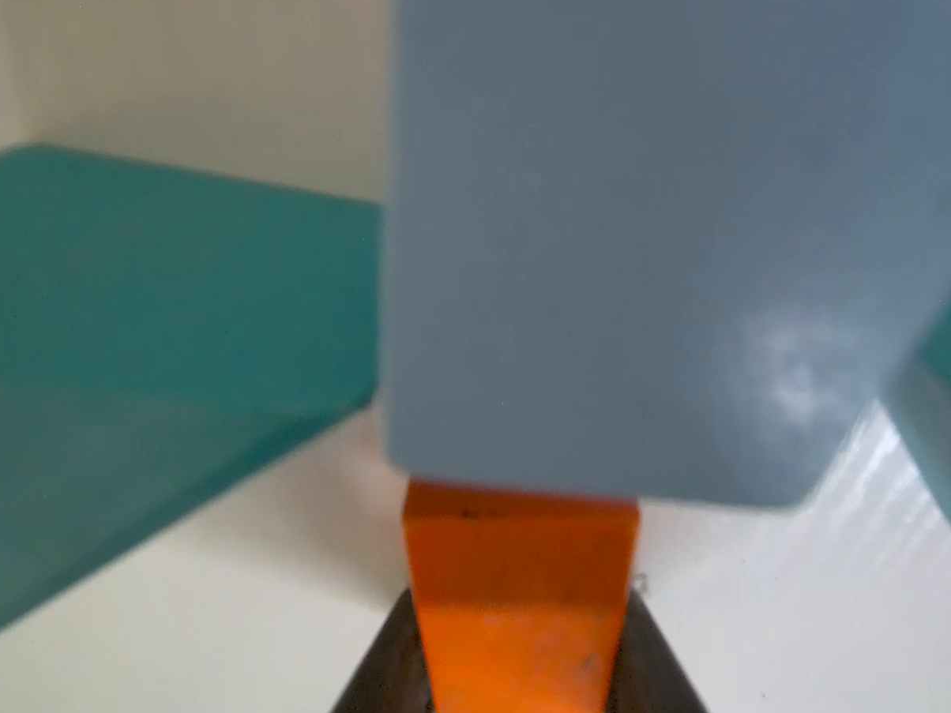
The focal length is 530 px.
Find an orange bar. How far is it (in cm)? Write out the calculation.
Position in the image: (503, 695)
Edge pixels: (421, 635), (614, 653)
Apparent size = sqrt((614 - 421)**2 + (653 - 635)**2) = 194 px
Real size ~ 2.8 cm
Distance = focal length * real size / apparent size = 530 * 2.8 / 194 = 7.6 cm
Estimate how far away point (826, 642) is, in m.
0.105
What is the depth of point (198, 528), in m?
0.085
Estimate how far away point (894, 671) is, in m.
0.112
